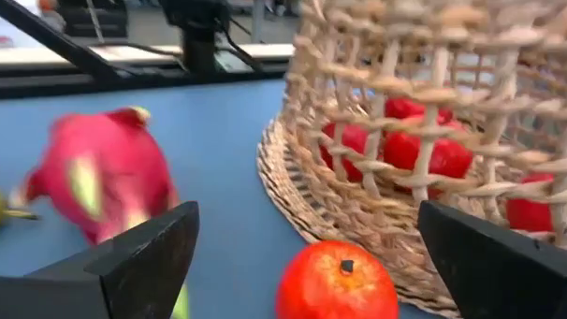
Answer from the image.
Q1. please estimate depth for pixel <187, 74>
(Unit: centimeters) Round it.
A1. approximately 46 centimetres

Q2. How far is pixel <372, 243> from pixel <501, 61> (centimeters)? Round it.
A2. approximately 14 centimetres

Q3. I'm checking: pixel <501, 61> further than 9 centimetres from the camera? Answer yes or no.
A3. yes

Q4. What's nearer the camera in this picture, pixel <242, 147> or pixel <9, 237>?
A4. pixel <9, 237>

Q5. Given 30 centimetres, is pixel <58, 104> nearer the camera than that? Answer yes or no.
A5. no

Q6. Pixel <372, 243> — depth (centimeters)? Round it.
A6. approximately 21 centimetres

